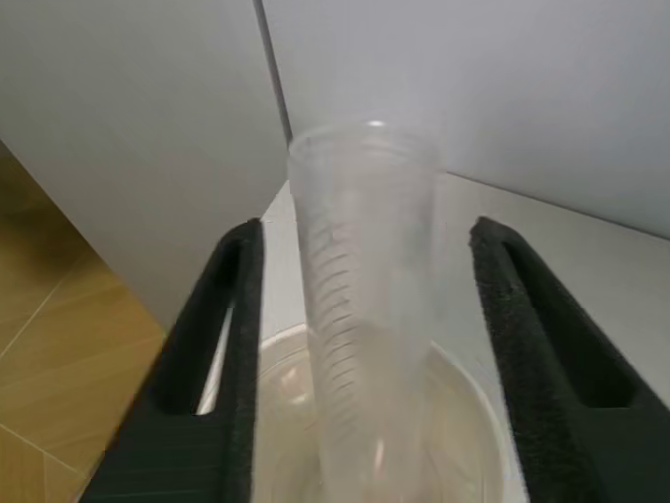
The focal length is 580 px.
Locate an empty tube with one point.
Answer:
(367, 293)

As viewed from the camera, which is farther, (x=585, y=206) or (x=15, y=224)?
(x=15, y=224)

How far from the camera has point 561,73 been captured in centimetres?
23.2

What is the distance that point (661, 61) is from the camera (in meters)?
0.208

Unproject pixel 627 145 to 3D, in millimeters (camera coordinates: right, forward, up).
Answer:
(125, 245, 45)

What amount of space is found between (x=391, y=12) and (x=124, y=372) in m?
0.978

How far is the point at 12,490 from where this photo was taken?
0.983 meters

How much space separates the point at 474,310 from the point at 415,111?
0.337ft

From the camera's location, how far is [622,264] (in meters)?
0.270

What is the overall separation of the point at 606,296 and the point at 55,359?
3.565ft

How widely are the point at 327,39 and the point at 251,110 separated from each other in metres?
0.092

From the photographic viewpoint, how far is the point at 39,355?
1112 millimetres

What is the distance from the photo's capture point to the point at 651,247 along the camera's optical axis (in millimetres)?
272

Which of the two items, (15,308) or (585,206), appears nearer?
(585,206)

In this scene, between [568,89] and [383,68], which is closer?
[568,89]

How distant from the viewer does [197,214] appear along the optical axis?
533mm

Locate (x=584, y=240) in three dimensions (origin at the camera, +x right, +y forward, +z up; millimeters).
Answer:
(122, 281, 5)

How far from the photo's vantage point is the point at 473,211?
300mm
